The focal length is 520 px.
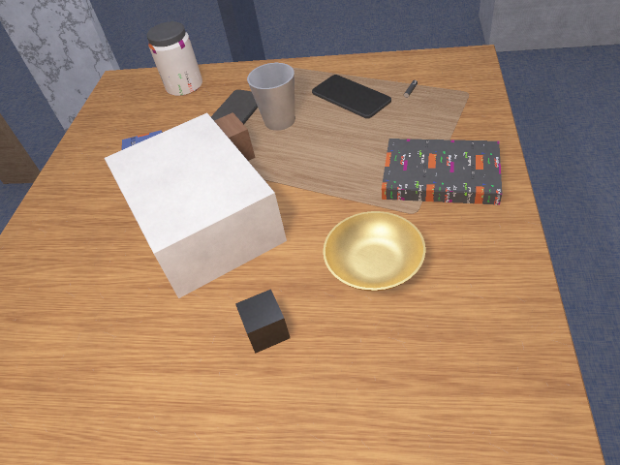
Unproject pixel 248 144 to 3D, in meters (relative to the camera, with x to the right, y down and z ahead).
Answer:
(-0.103, -0.147, 0.870)

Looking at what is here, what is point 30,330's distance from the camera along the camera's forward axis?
711mm

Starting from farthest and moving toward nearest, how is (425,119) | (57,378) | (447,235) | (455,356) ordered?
(425,119) → (447,235) → (57,378) → (455,356)

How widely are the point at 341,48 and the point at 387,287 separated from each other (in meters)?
2.242

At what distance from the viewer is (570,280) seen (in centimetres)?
157.9

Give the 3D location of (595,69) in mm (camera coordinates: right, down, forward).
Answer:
(1241, -710, 2264)

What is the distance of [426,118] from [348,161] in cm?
16.8

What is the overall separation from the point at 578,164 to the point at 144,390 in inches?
70.39

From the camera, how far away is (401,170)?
794mm

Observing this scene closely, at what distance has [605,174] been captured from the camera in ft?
6.058

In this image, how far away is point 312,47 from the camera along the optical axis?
8.840 feet

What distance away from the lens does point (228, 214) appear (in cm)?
66.8

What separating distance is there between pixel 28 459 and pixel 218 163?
43.0 centimetres

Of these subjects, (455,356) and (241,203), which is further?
(241,203)

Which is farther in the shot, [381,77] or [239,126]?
[381,77]

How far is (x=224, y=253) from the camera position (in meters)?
0.705

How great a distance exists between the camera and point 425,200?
2.537 ft
